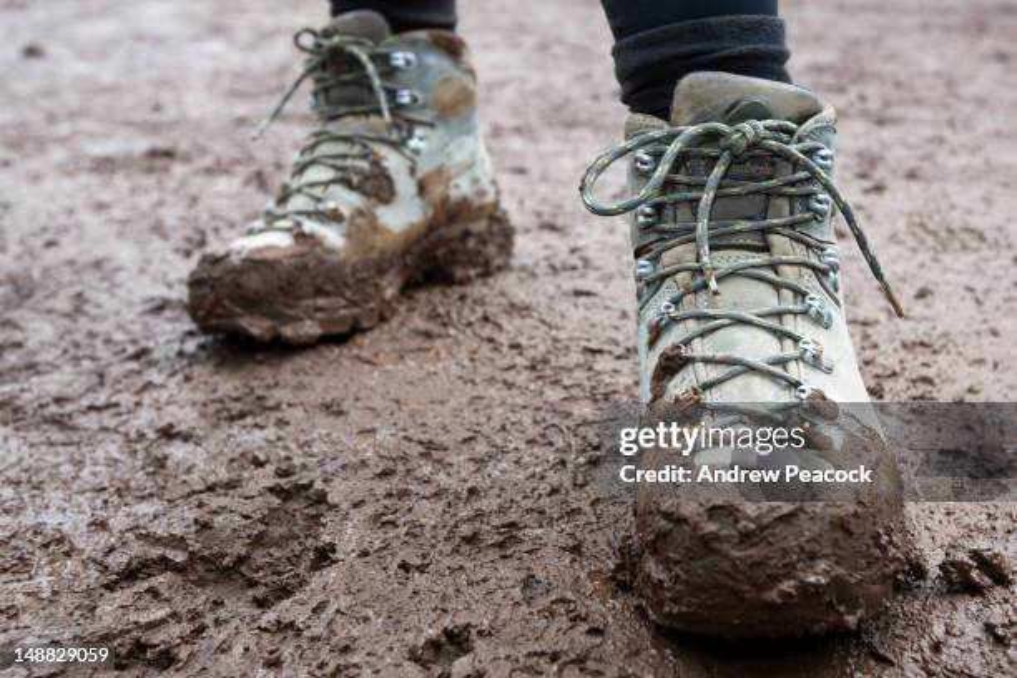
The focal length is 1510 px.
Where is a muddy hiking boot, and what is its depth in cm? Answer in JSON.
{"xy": [750, 358], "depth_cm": 74.6}
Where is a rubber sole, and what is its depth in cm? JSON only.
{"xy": [334, 283], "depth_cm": 100.5}
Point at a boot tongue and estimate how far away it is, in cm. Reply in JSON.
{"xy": [735, 112], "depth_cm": 78.1}
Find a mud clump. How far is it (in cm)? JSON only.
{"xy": [974, 570], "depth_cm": 74.3}
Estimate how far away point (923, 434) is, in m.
0.884
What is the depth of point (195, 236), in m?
1.277
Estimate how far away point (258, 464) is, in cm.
88.9
